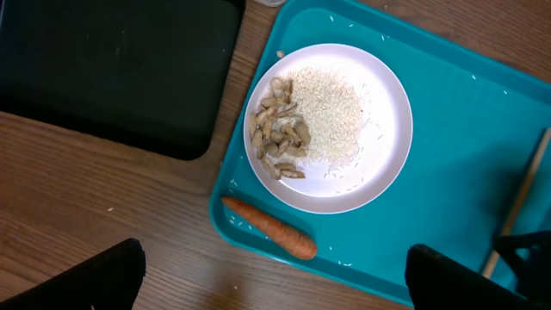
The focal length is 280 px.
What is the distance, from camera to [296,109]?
0.309 metres

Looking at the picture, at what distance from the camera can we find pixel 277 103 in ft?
1.008

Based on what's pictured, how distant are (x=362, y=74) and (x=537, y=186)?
26.5 cm

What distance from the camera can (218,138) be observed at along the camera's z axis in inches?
12.84

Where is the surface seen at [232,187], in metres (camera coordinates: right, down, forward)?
(-0.053, 0.037, 0.332)

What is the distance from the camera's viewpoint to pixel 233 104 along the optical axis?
322 millimetres

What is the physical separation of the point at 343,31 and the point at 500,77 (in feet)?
0.623

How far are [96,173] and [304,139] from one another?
246 millimetres

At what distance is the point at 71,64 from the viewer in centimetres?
30.9

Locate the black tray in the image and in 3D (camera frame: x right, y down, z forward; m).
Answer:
[113,70], at (-0.183, -0.096, 0.311)

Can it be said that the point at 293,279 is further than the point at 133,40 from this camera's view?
Yes

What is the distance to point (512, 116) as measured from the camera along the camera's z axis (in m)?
0.332

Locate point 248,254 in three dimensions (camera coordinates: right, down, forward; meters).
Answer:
(-0.035, 0.122, 0.346)

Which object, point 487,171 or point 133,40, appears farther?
point 487,171

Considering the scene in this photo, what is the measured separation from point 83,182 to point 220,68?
21.1cm

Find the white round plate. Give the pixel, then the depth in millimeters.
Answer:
(380,158), 328 millimeters

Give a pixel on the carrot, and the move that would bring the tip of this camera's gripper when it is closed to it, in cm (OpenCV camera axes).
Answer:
(271, 228), offset (-0.5, 4.9, 22.4)

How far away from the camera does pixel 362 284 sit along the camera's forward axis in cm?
34.4

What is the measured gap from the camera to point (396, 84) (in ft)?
0.998
